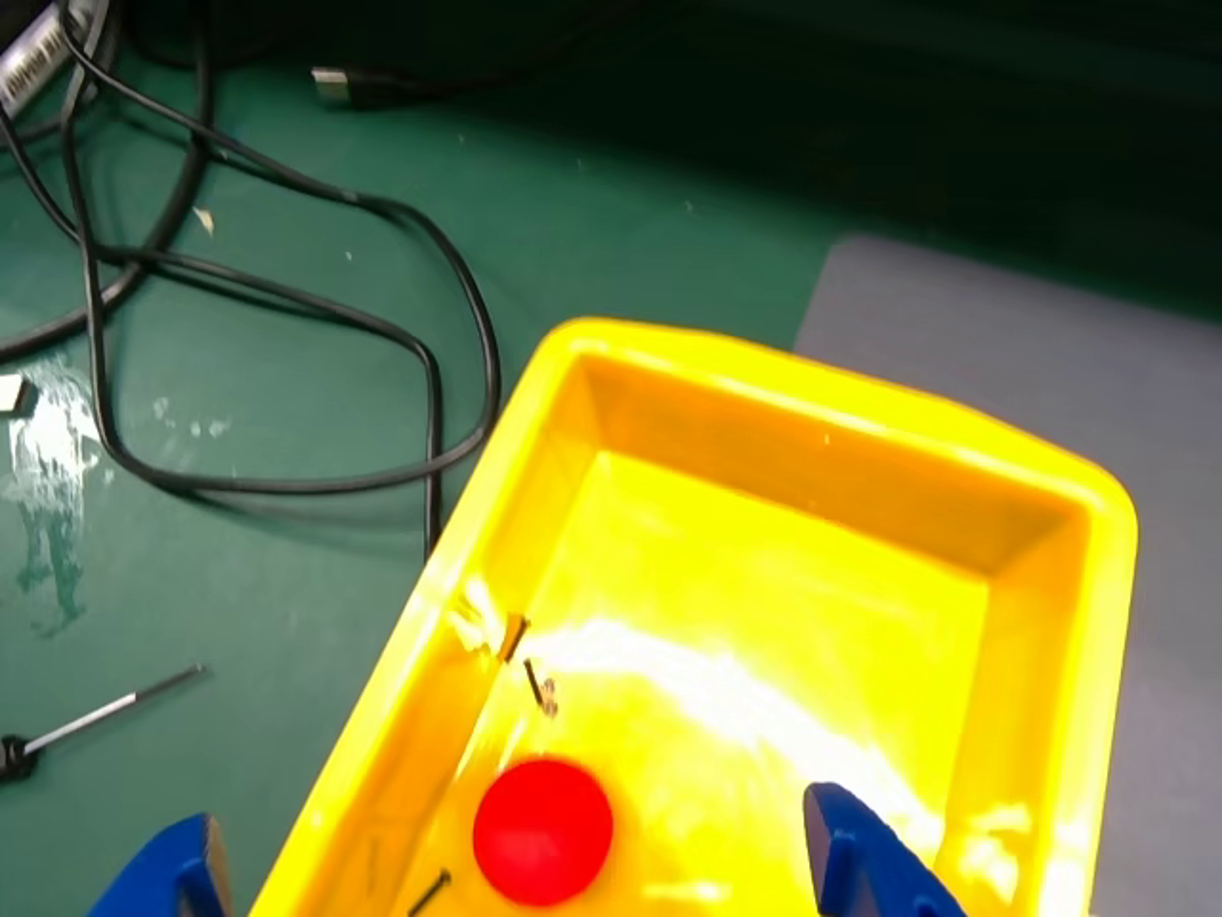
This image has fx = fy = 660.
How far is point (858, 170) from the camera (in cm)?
21.3
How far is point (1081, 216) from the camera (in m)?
0.20
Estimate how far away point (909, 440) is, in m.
0.14
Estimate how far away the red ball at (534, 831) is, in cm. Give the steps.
Physical size ≈ 3.0 cm
Edge pixels: (474, 831), (611, 831)
Size in pixels = 611 - 474 = 137 px
Distance = focal length * physical size / size in pixels = 660 * 3.0 / 137 = 14.5 cm
